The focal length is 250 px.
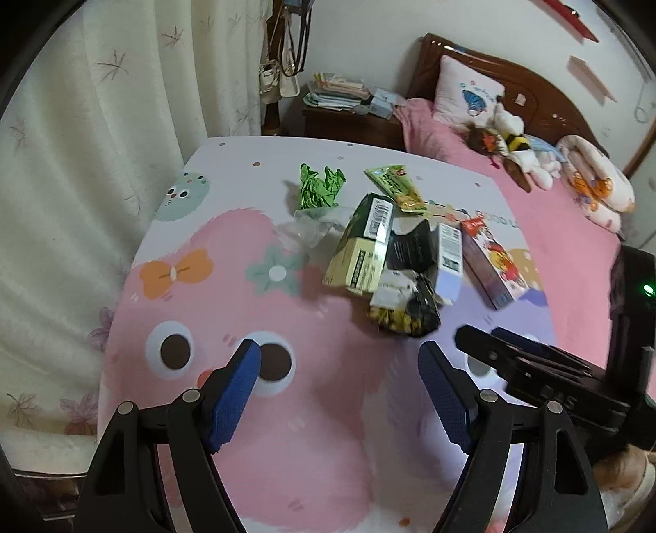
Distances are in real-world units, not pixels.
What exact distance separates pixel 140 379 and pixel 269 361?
167 millimetres

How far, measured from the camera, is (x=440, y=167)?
47.7 centimetres

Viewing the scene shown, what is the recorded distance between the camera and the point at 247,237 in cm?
32.4

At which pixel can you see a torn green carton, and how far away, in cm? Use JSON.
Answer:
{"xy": [364, 245], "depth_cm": 23.1}

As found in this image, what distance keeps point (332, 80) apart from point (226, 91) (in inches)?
25.22

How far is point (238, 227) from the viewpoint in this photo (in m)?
0.329

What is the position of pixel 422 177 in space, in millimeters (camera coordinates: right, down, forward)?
(162, -199, 445)

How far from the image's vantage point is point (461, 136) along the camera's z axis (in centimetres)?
87.4

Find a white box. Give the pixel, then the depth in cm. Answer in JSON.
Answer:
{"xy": [449, 258], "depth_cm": 29.8}

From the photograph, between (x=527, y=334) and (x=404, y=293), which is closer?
(x=404, y=293)

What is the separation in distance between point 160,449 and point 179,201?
0.360 m

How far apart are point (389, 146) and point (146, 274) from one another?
42.70 inches

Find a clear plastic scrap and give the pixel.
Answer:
[308,226]

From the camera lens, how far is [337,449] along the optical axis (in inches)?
8.46

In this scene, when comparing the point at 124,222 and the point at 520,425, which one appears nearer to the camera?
the point at 520,425

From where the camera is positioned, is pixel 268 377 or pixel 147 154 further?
pixel 147 154

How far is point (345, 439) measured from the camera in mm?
221

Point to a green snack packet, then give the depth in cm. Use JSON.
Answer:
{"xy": [395, 187], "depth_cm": 40.6}

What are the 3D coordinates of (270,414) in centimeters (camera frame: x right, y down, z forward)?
(-6.8, 13.6, 22.5)

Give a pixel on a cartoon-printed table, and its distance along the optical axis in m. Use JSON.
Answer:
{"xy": [294, 437], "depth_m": 0.216}

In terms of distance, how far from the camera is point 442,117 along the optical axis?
90.1 cm

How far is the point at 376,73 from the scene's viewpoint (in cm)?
100.2
